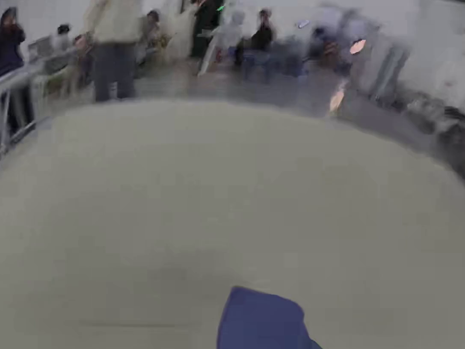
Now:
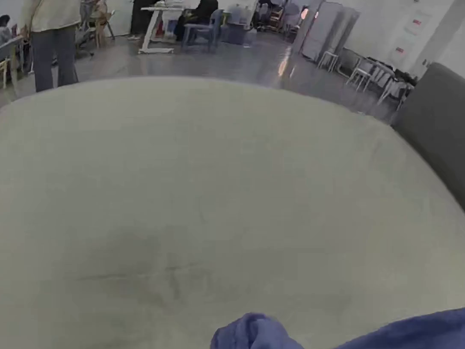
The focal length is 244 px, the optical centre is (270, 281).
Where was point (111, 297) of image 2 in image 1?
[143, 348]
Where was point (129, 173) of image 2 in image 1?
[177, 201]
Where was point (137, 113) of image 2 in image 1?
[191, 135]
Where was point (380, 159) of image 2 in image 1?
[443, 203]
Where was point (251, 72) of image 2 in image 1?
[306, 103]
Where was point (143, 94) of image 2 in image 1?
[198, 116]
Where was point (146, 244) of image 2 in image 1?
[190, 289]
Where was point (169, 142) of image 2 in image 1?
[224, 171]
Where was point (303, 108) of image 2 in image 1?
[363, 143]
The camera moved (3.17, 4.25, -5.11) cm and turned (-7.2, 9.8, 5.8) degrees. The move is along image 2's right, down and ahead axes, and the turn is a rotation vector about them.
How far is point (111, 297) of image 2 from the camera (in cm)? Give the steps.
In image 1: (143, 348)
Lens distortion: too large to triangulate
Depth by eye ≈ 28.9 cm
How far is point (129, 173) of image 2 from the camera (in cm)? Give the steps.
In image 1: (177, 201)
Lens distortion: too large to triangulate
Depth by eye ≈ 39.6 cm
